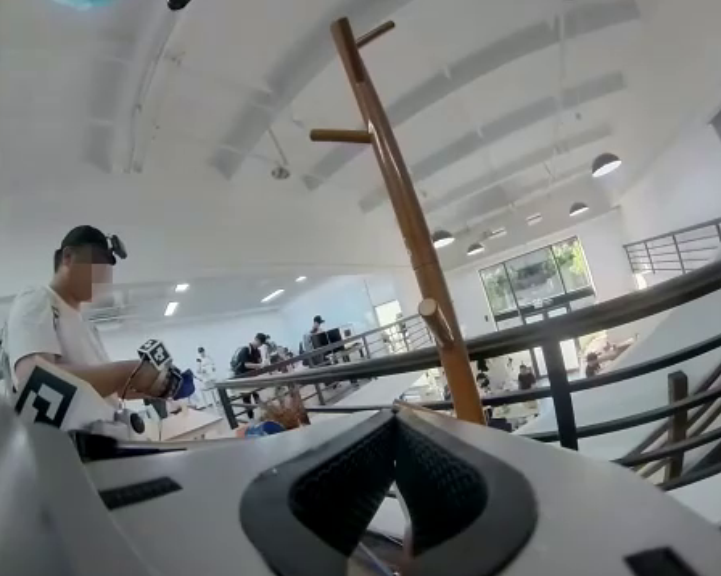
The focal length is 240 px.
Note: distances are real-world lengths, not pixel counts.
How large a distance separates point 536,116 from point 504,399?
180.13 inches

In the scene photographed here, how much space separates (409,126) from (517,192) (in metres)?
3.338

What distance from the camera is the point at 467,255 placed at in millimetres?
6313

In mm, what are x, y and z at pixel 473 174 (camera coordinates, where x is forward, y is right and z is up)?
(4410, 2280, 2379)

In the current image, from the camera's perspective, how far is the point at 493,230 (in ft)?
18.752

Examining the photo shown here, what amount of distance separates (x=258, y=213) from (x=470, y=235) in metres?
5.208

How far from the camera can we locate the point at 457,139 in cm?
357.1

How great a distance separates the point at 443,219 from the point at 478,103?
3.090m

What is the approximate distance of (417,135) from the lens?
11.249 ft

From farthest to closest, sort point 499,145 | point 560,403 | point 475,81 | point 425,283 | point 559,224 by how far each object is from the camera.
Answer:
point 559,224
point 499,145
point 475,81
point 560,403
point 425,283

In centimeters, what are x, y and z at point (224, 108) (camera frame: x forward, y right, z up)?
(215.5, -150.7, 190.1)

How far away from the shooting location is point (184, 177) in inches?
110.13

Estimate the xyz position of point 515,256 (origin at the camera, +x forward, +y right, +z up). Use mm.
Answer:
(5650, 4114, 874)

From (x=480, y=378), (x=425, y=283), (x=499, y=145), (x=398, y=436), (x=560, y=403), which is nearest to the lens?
(x=398, y=436)

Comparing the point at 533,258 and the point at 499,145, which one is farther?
the point at 533,258

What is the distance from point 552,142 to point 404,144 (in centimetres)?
297.0

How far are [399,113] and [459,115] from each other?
943mm

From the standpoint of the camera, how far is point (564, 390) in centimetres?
54.9

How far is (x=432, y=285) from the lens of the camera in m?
0.253

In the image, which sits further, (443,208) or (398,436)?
(443,208)

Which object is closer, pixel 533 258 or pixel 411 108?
pixel 411 108

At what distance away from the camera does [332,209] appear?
474.1 centimetres

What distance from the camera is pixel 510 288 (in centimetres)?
583.9
